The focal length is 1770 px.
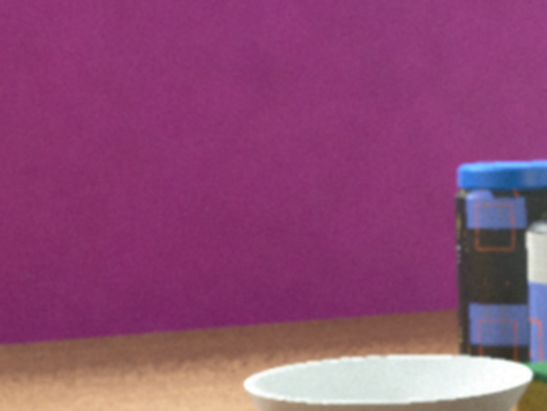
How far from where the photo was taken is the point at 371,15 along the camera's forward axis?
1.54 metres

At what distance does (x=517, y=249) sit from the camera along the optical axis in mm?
1148

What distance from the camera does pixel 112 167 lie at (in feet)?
4.89

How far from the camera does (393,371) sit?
1056 millimetres

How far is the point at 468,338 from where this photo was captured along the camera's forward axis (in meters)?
1.17

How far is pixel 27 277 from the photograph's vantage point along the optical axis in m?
1.48
